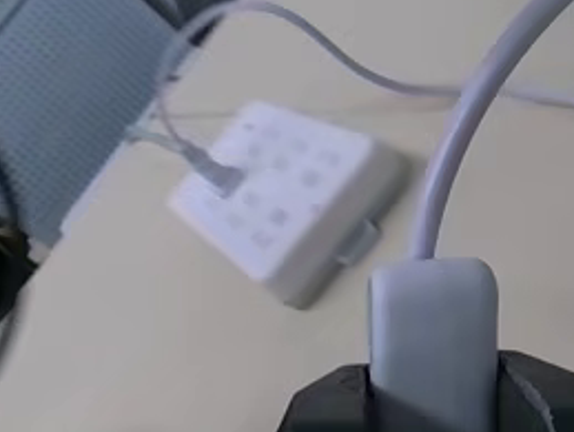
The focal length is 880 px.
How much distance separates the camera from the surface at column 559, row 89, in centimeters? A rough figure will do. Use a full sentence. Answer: Seen from the camera, the surface at column 559, row 89 lies at a depth of 38 cm.
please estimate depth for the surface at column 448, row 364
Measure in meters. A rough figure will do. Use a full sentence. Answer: The z-distance from the camera to the surface at column 448, row 364 is 0.09 m.
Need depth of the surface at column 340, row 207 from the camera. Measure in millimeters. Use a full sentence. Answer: The surface at column 340, row 207 has a depth from the camera of 409 mm.
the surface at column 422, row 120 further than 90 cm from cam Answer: no
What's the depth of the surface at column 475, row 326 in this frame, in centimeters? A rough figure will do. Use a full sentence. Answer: Along the camera's viewing axis, the surface at column 475, row 326 is 9 cm out.
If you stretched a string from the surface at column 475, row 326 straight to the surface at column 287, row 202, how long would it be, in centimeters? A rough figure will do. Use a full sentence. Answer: distance from the surface at column 475, row 326 to the surface at column 287, row 202 is roughly 35 cm
